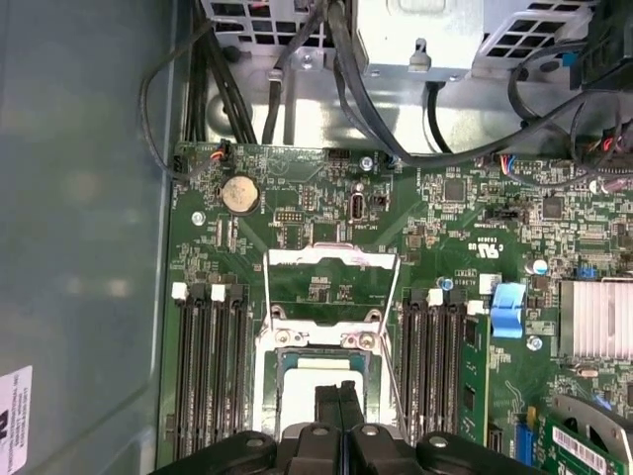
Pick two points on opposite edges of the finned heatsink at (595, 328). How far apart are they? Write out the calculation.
True size ≈ 4.1 cm
Endpoints: (595, 281), (595, 357)
Size in the image = 357 − 281 = 76 px
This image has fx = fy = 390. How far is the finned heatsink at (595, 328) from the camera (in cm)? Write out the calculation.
Depth = focal length × true size / size in the image = 390 × 4.1 / 76 = 21.0 cm
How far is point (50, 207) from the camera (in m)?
0.119
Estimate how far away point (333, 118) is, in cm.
24.2
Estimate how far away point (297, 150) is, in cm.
22.6
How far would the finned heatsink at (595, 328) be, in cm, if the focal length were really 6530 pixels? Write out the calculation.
Depth = focal length × true size / size in the image = 6530 × 4.1 / 76 = 352.3 cm
